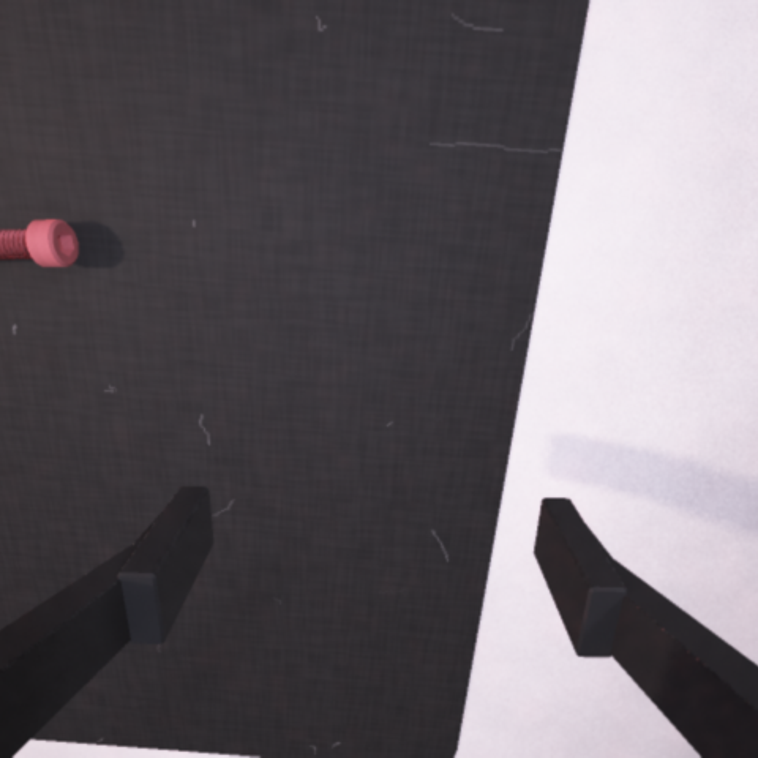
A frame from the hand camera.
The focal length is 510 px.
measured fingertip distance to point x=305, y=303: 3.6 inches
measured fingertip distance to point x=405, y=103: 5.1 inches
